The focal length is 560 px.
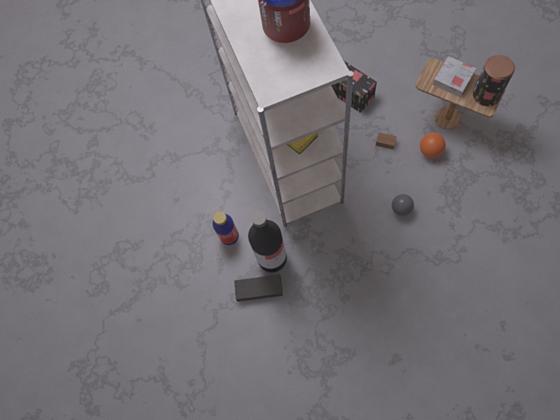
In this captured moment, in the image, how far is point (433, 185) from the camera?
1472 mm

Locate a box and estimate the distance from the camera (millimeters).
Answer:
(454,76), 1372 millimeters

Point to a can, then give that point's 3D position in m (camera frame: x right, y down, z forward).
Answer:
[493,80], at (0.481, -0.292, 1.263)

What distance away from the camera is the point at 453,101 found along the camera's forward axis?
1378 mm

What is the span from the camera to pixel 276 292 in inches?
54.13

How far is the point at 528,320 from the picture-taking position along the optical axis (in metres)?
1.332

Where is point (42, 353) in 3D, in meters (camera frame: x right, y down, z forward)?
(-0.591, 0.358, 1.395)

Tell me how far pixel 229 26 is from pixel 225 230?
0.529 meters

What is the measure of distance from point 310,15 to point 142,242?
77.5 centimetres

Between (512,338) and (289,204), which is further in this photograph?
(289,204)

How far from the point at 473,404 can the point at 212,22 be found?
102.2 cm

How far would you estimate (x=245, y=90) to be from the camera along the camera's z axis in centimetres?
110.7

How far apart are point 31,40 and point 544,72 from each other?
152.9cm

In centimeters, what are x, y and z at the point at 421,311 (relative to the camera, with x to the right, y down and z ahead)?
(34.1, 24.7, 135.9)

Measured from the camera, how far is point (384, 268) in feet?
4.606

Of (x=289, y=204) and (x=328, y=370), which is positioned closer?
(x=328, y=370)

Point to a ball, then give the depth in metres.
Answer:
(432, 145), 1.445 metres

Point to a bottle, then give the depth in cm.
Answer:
(225, 228), 135.8 cm

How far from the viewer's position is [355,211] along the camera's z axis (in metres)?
1.463

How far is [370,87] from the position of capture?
150.5 cm

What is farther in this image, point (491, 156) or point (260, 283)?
point (491, 156)
